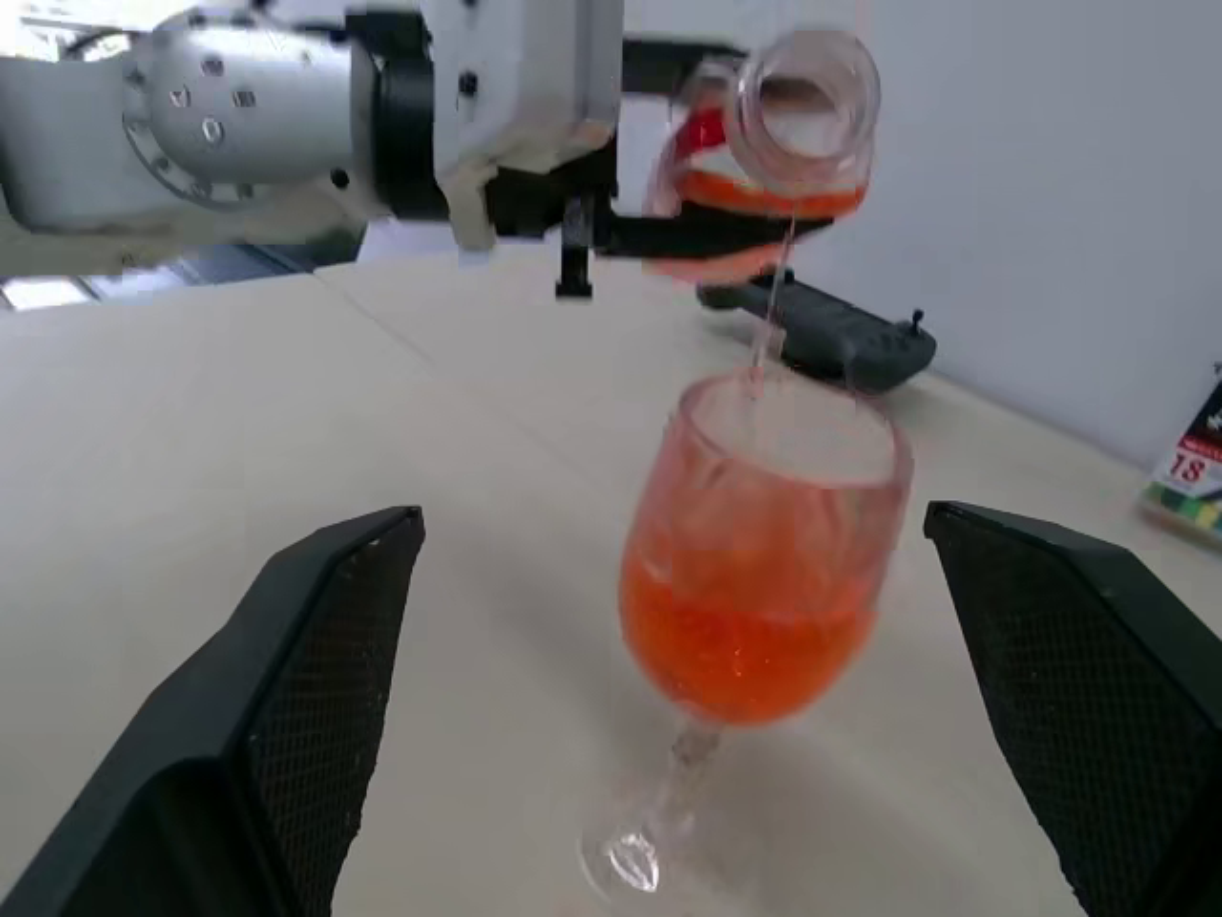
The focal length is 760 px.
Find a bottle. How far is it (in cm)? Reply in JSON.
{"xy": [774, 134], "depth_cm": 19.8}
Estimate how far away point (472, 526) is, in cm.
40.3
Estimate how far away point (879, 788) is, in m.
0.295
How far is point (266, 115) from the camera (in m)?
0.200
